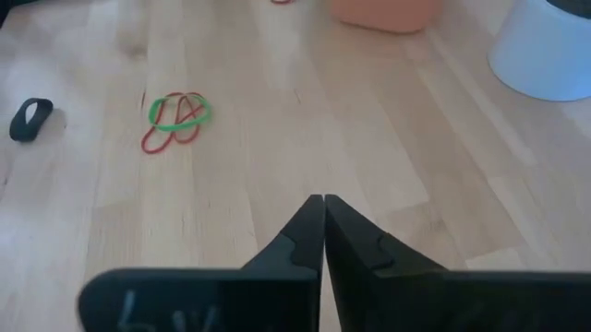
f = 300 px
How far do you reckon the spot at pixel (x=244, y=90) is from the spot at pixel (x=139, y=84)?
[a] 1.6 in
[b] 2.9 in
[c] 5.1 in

c

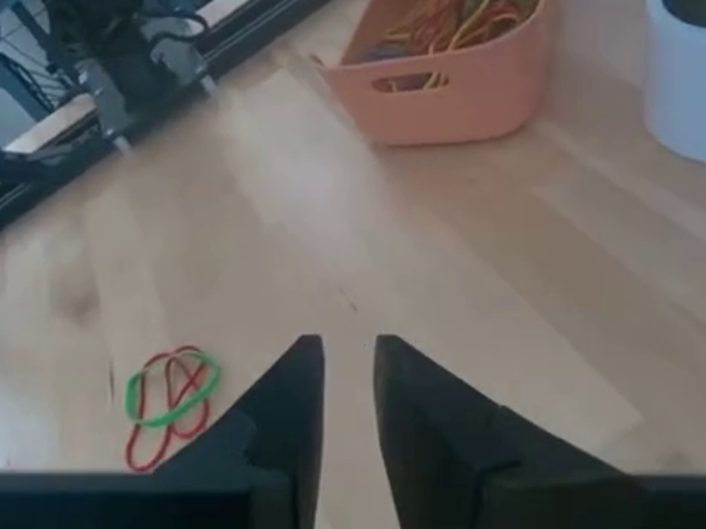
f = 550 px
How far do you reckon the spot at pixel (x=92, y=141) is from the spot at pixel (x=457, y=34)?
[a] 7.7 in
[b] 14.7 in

b

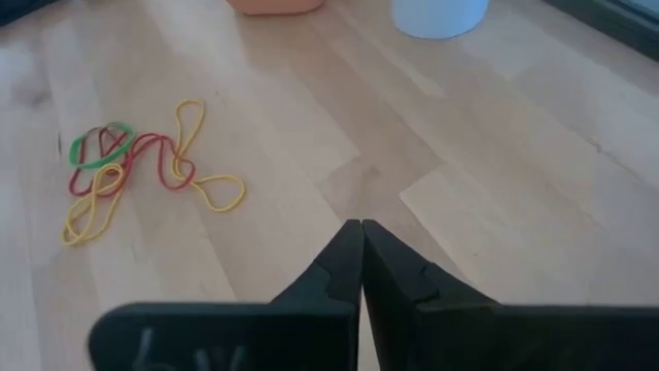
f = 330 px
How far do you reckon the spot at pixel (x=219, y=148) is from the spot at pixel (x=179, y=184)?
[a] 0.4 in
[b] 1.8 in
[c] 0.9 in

b

